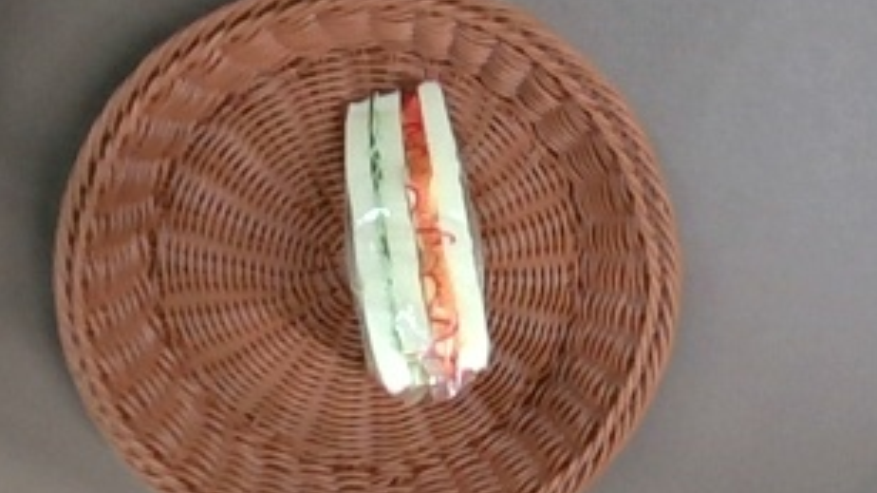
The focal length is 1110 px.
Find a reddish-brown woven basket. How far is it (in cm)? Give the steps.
Location: (203, 303)
Endpoints: (151, 56), (582, 487)
Span in pixels = √((582 − 151)² + (487 − 56)²) = 610 px
True span ≈ 29.1 cm
Distance from the camera = focal length × true span / span in pixels = 1110 × 29.1 / 610 = 53.0 cm
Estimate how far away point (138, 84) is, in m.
0.499
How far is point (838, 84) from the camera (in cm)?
55.2
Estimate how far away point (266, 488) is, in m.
0.571
